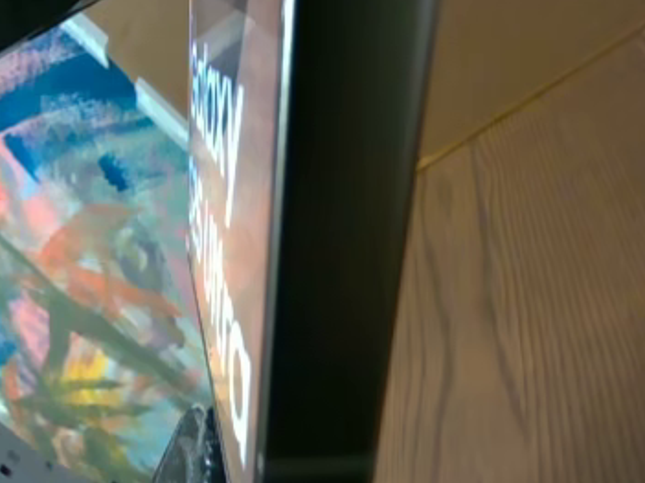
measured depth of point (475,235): 24 in
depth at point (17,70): 32 in
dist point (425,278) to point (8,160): 27 in
